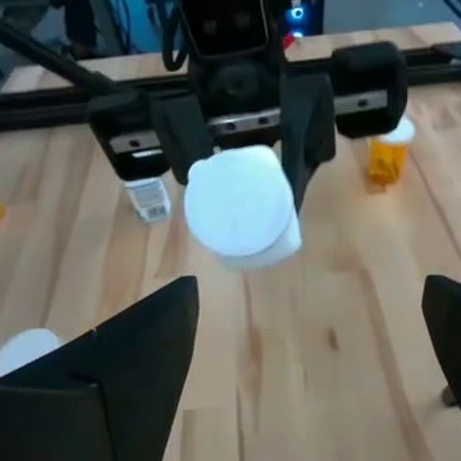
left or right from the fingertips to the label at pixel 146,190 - Left
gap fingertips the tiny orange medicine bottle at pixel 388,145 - 36 cm
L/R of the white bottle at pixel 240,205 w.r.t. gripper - Left
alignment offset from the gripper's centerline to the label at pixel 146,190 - 15 cm left, 5 cm down
